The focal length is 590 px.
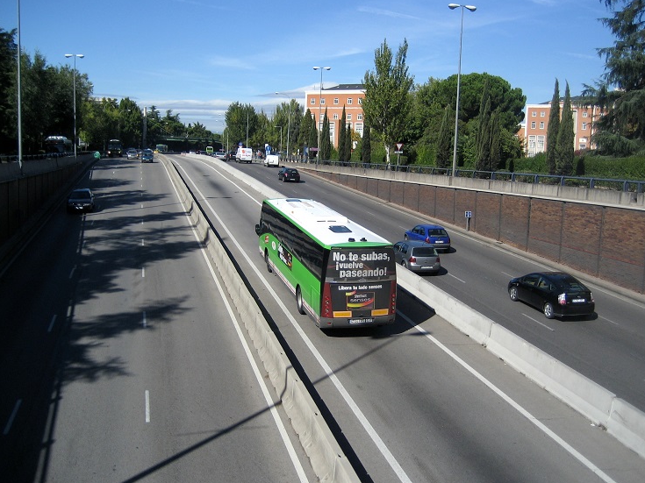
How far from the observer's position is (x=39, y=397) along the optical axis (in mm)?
12934

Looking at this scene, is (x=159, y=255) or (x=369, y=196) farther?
(x=369, y=196)

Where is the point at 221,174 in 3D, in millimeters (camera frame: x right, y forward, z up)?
(-11520, 67497, 7718)

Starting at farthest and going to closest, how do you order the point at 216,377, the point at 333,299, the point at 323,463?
the point at 333,299 > the point at 216,377 > the point at 323,463

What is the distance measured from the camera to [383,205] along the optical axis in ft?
173

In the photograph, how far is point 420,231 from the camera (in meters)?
34.1

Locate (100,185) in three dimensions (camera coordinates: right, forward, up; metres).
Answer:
(-20.55, 54.71, 5.20)

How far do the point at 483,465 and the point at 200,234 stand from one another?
24666mm

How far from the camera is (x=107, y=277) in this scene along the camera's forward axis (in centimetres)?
2411

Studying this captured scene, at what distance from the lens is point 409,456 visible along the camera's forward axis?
34.8 feet

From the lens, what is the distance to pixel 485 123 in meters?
54.3

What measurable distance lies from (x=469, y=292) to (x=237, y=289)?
1056cm

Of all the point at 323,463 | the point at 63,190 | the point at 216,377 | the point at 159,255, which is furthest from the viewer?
the point at 63,190

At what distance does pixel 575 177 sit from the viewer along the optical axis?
1322 inches

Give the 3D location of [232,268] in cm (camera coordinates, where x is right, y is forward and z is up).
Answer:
(-335, 2214, -102)

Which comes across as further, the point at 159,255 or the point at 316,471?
the point at 159,255

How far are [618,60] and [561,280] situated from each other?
29290mm

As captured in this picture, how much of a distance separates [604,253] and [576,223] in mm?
2770

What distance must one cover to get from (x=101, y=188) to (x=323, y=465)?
156 ft

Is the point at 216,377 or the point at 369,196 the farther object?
the point at 369,196

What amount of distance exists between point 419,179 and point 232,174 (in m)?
23.3

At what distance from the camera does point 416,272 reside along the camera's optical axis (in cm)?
2810

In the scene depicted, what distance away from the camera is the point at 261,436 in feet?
36.9
